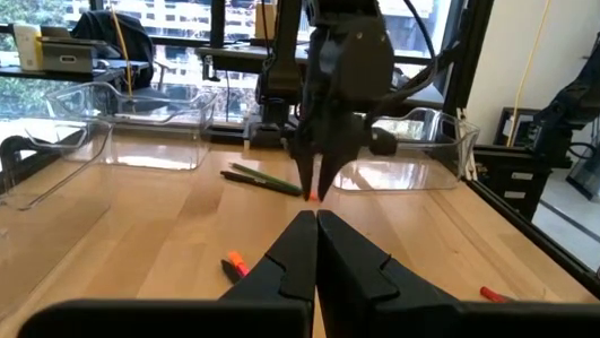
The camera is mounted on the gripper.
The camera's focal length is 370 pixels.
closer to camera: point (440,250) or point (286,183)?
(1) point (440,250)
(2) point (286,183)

1

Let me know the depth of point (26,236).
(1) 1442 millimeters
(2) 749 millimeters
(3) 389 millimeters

3

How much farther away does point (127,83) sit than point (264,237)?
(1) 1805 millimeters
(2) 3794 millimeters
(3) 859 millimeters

1

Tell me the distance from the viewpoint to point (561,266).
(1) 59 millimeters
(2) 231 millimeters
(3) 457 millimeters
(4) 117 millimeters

3

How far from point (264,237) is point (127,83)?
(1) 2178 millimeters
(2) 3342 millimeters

1

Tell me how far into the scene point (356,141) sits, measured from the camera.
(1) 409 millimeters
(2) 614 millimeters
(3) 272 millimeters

1

